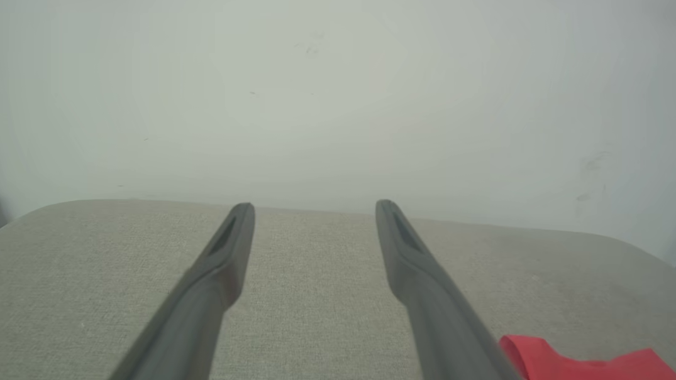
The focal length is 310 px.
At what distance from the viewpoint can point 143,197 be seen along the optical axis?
65.4 cm

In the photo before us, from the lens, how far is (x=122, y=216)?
0.417m

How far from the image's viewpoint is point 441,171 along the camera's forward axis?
0.712m

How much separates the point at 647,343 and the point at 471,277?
0.193 metres

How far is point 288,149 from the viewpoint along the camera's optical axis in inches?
25.32

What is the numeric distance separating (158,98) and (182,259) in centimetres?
38.8

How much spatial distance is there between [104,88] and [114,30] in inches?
4.25

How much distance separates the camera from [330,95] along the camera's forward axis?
61.1 cm

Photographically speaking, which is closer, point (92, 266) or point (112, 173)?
point (92, 266)

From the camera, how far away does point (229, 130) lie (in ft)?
2.024

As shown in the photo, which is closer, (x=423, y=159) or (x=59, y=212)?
(x=59, y=212)

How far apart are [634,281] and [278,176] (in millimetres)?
634

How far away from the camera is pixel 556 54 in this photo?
2.107 ft

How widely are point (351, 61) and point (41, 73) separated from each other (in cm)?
58.2

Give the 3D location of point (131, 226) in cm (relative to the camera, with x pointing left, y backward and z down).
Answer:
(27.0, -39.3, 4.8)

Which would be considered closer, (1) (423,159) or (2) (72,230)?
(2) (72,230)

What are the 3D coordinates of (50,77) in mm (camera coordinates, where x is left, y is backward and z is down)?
(537, -539, -211)

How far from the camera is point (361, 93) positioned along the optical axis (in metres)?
0.617

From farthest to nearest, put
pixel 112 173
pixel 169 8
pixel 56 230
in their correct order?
1. pixel 112 173
2. pixel 169 8
3. pixel 56 230

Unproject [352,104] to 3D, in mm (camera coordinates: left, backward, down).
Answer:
(-30, -623, -174)

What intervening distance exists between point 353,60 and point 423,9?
0.524 ft

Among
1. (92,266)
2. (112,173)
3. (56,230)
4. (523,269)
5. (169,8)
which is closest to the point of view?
(92,266)

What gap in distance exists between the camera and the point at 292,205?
2.267 feet
